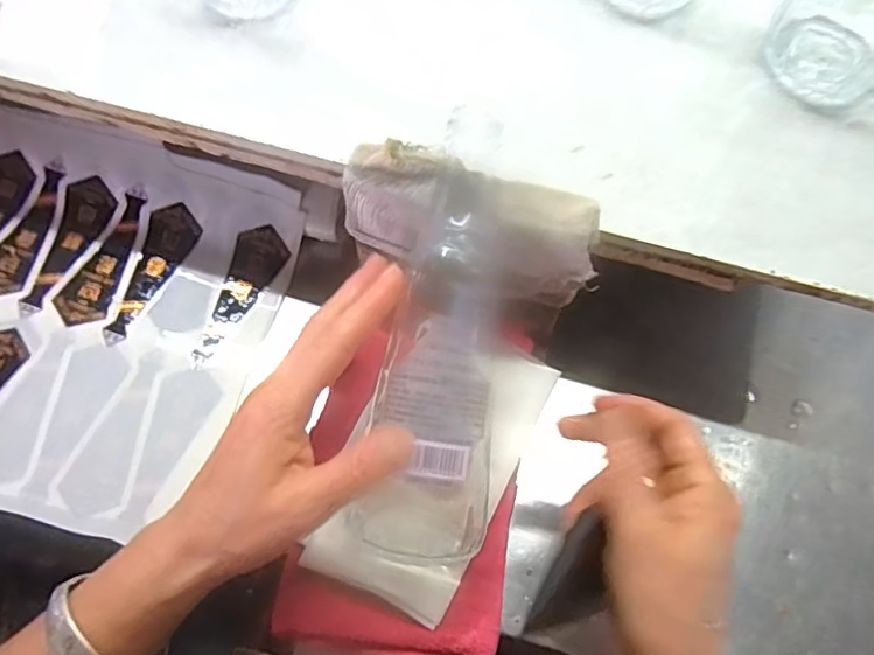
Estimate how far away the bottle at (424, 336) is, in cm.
31.8
